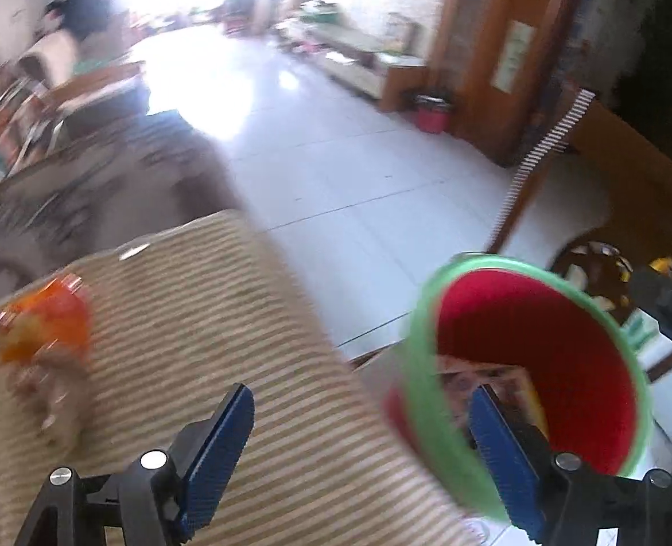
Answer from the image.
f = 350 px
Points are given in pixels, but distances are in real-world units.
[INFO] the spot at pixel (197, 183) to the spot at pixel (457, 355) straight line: 37.4 centimeters.
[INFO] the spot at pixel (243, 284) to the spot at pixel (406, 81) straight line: 238.3 centimeters.
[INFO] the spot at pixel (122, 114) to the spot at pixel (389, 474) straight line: 207.5 centimeters.
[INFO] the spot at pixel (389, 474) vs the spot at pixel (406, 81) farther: The spot at pixel (406, 81).
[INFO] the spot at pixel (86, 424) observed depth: 21.1 centimeters.
